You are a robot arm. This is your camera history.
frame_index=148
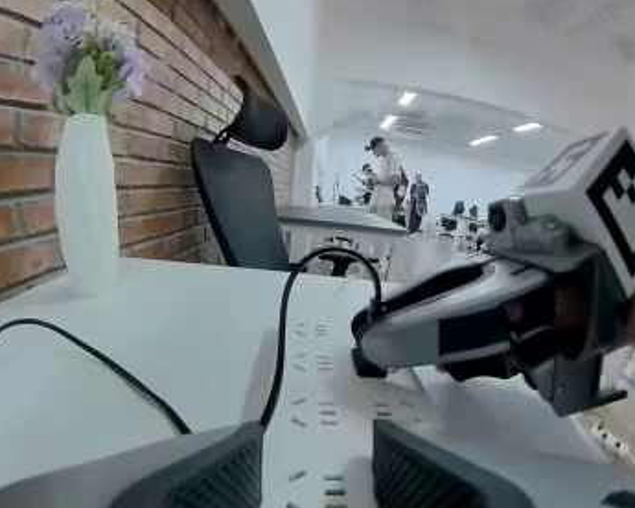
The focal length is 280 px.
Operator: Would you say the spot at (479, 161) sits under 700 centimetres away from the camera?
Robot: yep
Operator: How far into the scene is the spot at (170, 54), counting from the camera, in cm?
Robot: ~56.5 centimetres
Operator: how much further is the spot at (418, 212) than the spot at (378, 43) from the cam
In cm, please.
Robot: ~180.0 centimetres
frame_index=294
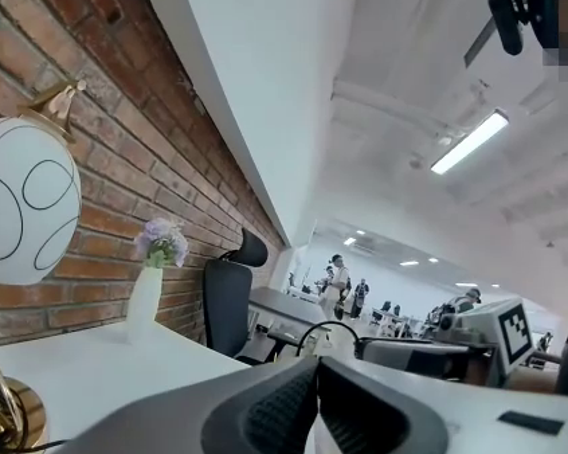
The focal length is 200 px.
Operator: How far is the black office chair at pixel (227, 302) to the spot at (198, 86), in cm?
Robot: ~88.7 centimetres
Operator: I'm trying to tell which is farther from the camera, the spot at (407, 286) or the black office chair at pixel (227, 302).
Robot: the spot at (407, 286)
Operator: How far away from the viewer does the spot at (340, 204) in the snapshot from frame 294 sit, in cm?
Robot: ~330.3 centimetres
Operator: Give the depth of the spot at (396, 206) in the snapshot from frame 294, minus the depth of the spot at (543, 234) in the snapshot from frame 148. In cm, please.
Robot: 301.7 centimetres
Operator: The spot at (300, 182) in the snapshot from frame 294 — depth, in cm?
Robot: ~198.7 centimetres
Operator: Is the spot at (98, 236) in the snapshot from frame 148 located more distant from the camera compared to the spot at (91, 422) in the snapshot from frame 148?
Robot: yep
